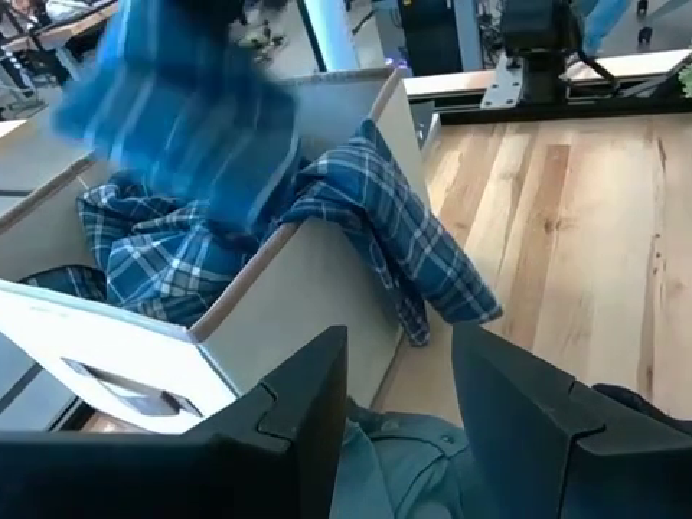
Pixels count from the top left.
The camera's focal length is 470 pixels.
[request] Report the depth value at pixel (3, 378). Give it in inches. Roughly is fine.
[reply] Approx. 78in
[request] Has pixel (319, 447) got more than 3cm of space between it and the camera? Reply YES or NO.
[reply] YES
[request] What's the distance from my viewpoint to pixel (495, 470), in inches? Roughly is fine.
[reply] Approx. 3in
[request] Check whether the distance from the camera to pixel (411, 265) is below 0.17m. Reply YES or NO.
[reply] NO
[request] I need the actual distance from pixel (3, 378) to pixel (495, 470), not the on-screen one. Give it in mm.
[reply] Approx. 2469mm
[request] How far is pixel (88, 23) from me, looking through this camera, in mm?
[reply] Approx. 3346mm
